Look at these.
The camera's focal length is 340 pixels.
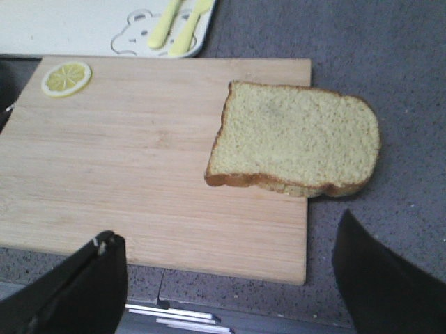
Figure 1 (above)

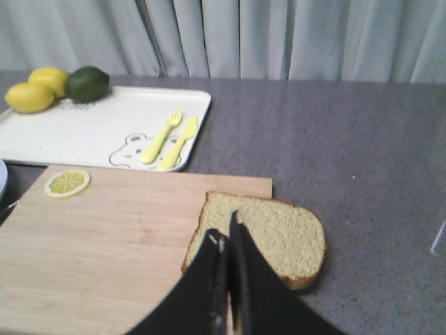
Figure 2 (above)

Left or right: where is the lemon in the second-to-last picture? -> left
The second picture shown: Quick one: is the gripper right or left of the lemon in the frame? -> right
